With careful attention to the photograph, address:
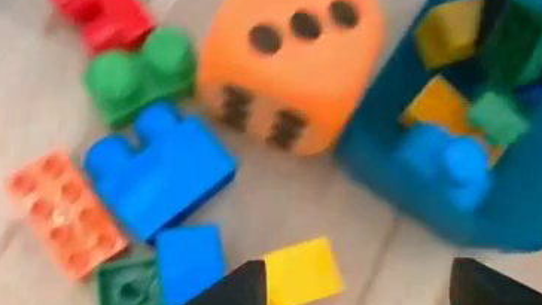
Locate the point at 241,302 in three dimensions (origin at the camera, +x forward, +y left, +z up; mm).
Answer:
(82, 5, -26)

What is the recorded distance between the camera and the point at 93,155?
0.832 ft

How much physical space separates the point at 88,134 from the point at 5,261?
78mm

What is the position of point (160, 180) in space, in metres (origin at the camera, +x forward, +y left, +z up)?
(0.244, 0.054, -0.014)

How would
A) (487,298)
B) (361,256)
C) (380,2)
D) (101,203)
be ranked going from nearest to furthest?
(487,298) → (101,203) → (361,256) → (380,2)

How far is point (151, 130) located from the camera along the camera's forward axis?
26.1 cm

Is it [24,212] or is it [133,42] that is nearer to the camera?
[24,212]

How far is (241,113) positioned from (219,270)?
82 mm

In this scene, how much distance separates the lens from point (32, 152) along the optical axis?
272 millimetres

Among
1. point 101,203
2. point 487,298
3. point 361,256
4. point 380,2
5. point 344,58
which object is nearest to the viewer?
point 487,298

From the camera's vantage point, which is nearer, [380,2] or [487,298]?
[487,298]

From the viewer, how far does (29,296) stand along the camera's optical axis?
0.249 meters

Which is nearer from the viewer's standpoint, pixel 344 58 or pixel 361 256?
pixel 344 58

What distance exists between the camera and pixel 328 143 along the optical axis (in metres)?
0.254

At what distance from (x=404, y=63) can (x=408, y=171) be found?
112mm

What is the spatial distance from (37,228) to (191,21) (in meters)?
0.152

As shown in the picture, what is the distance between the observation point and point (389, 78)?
0.318 metres

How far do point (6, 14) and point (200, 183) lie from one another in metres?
0.156

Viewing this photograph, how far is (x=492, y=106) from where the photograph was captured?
0.268m

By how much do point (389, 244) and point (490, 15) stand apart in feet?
0.467

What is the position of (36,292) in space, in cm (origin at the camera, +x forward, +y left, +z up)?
(25.0, 11.9, -7.2)

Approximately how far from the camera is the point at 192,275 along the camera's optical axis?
9.12 inches

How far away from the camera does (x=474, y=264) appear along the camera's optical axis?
9.6 cm
